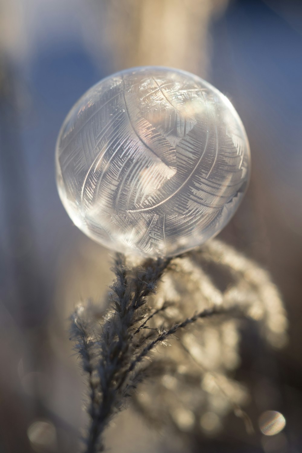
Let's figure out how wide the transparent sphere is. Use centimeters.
4.0 cm
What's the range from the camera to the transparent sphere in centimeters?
7.4 cm
